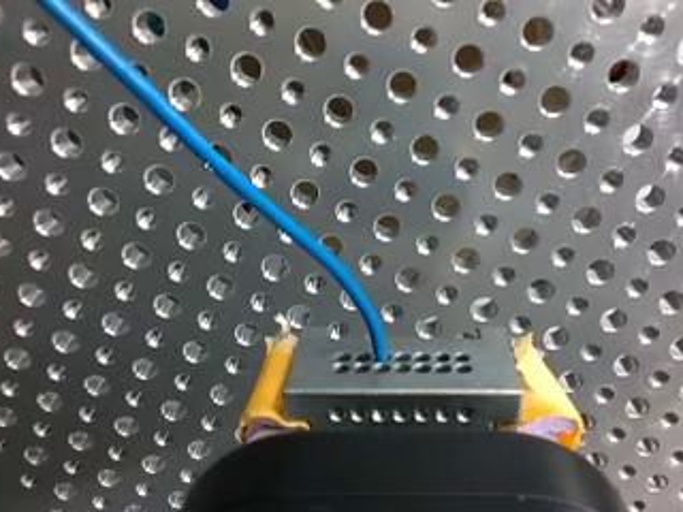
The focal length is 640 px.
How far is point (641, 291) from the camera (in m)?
0.220
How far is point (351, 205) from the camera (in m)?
0.207
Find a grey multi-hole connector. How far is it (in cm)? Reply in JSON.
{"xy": [445, 387], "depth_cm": 10.9}
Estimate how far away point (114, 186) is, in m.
0.201
